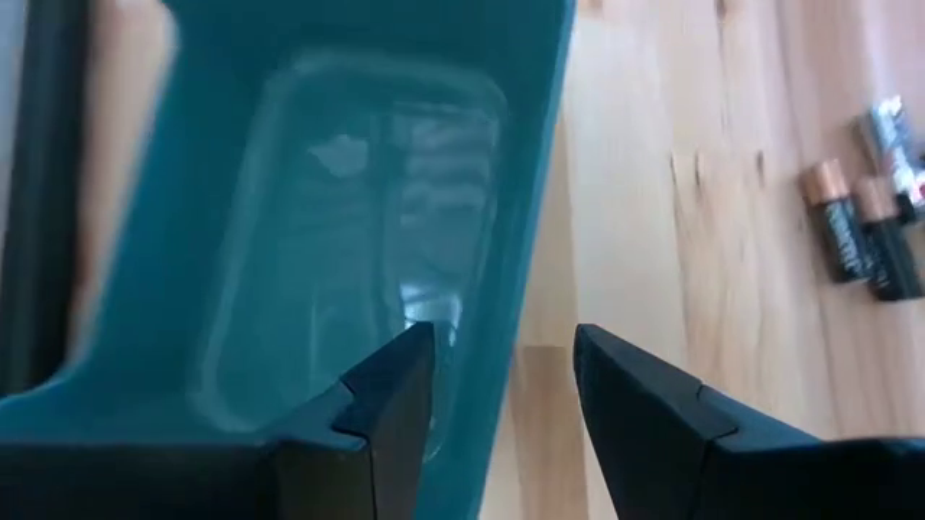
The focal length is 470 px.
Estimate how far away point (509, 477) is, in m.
0.19
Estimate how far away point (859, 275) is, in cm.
17.7
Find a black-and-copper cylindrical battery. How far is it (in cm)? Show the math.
Location: (827, 192)
Edges: (818, 165), (853, 281)
Span in the image = √((853 − 818)² + (281 − 165)²) = 121 px
True span ≈ 4.8 cm
Distance from the camera = focal length × true span / span in the image = 470 × 4.8 / 121 = 18.6 cm
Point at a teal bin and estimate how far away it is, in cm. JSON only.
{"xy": [328, 228], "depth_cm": 19.8}
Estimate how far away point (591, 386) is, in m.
0.09
